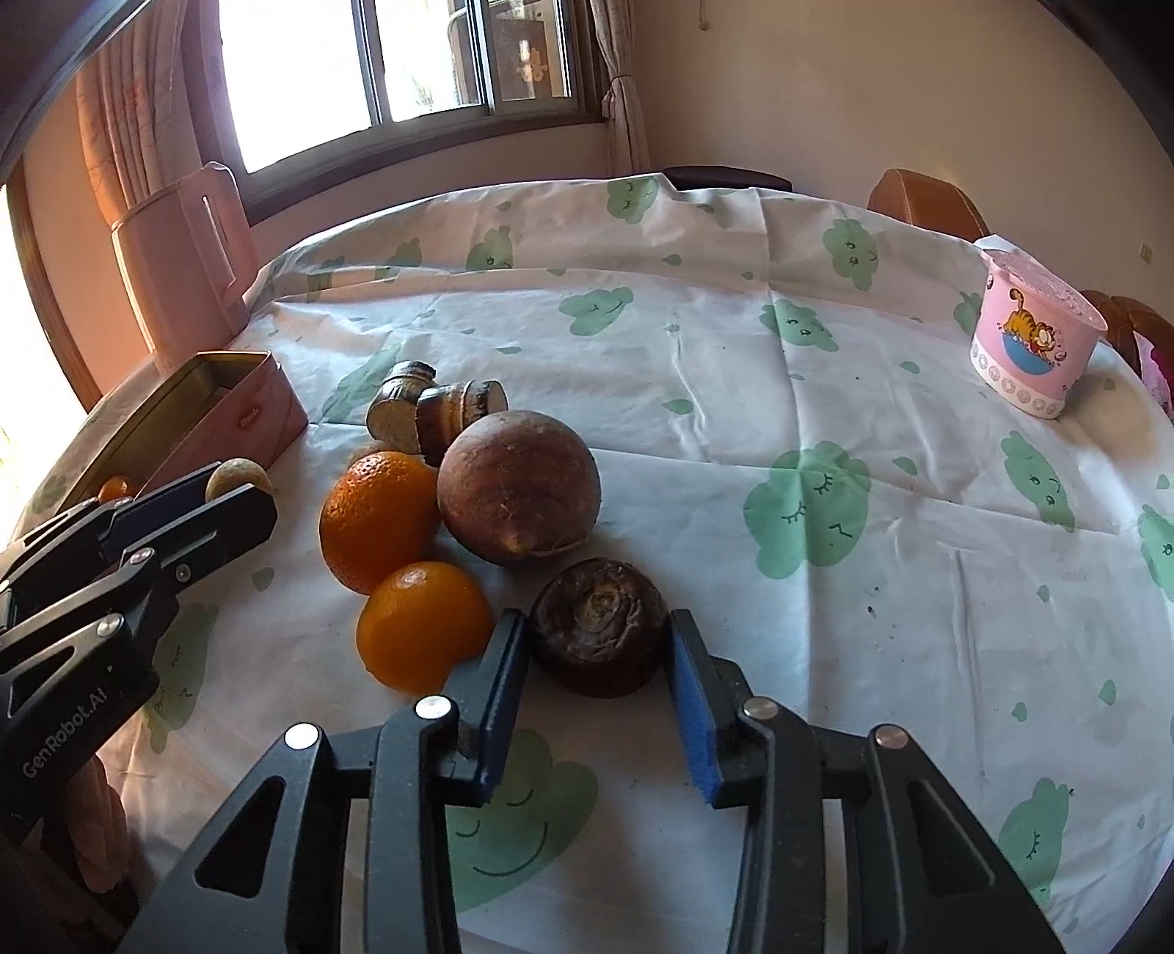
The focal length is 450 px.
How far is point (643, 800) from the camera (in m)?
0.10
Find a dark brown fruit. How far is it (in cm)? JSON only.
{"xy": [599, 624], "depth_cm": 10.8}
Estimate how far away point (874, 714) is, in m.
0.10
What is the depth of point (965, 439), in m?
0.17
